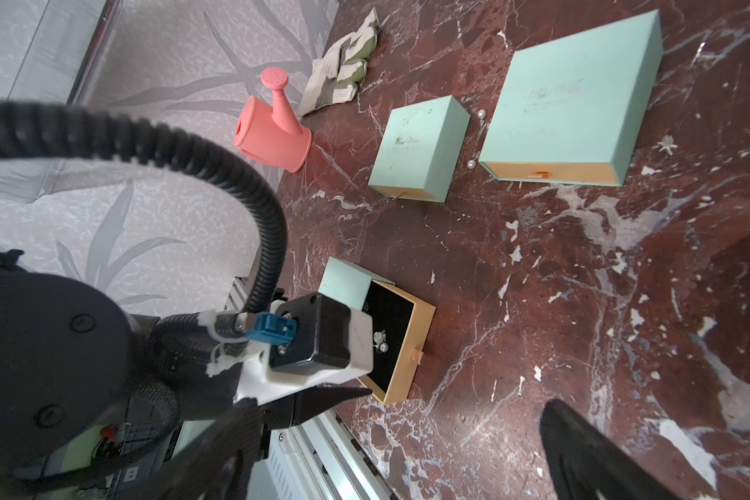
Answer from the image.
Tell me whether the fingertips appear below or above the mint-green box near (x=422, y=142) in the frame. below
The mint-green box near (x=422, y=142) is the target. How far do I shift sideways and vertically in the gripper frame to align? right: 0.9 in and up: 1.8 in
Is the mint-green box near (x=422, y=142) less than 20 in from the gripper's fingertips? yep
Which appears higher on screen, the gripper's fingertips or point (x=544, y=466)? the gripper's fingertips
